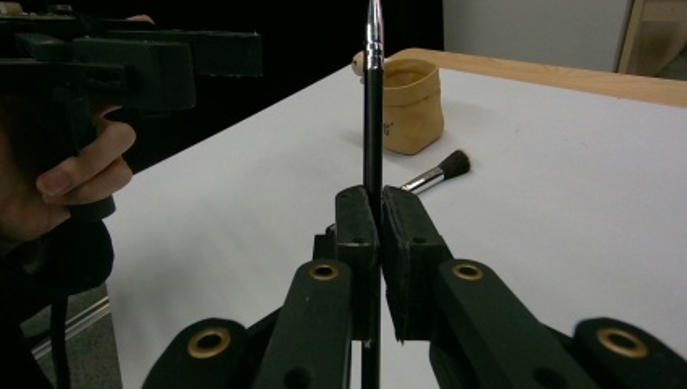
Prompt: Quick one: depth of the thin black brush at [373, 98]?
Response: Around 0.087 m.

Prompt: Under 0.39 m from the camera, the surface at [587, 200]? (Y/N)
Response: Y.

Prompt: Is the small tan pouch at [412, 111] nearer than 0.7 m to the camera or not? (Y/N)
Response: Y.

